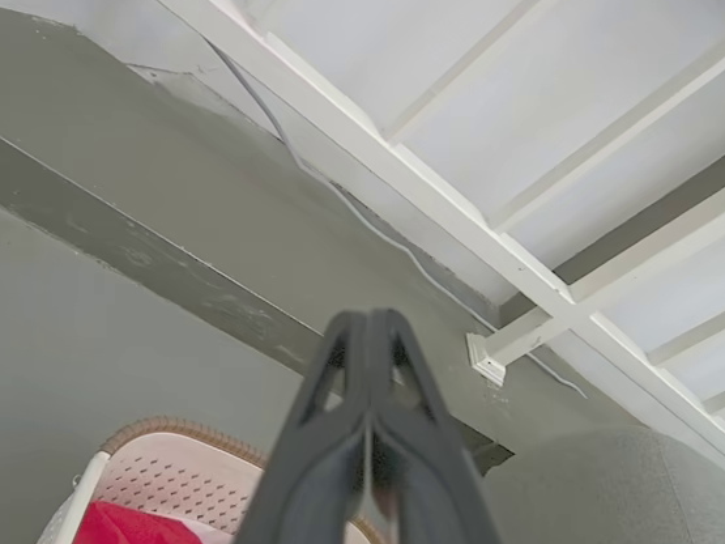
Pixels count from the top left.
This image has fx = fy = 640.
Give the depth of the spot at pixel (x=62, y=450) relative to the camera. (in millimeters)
About 541 millimeters.

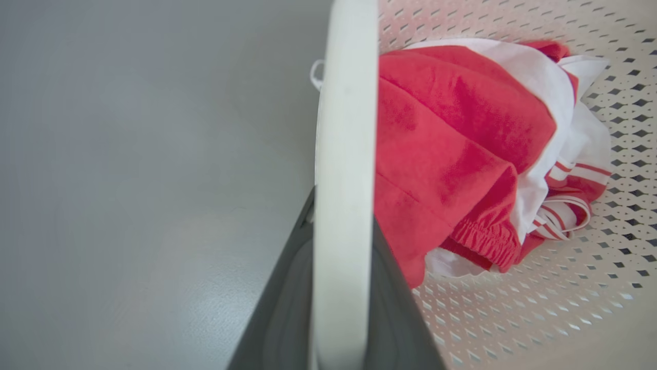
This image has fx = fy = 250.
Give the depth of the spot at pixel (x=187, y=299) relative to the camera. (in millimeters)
About 208 millimeters.

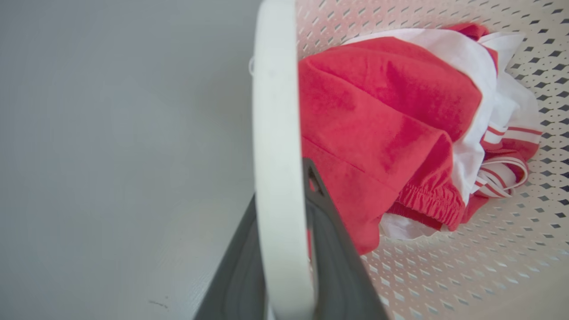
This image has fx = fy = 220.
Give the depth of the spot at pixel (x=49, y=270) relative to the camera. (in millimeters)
About 193 millimeters.

